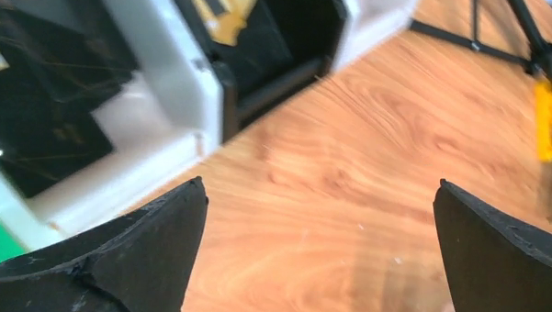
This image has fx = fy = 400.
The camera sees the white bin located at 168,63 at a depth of 24.2 cm.
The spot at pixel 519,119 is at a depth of 57.4 cm.
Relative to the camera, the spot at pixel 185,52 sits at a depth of 22.4 cm.
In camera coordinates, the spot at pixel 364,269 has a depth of 39.6 cm.
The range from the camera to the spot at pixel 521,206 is 57.0 cm.
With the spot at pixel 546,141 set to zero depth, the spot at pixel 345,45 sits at -29.1 cm.
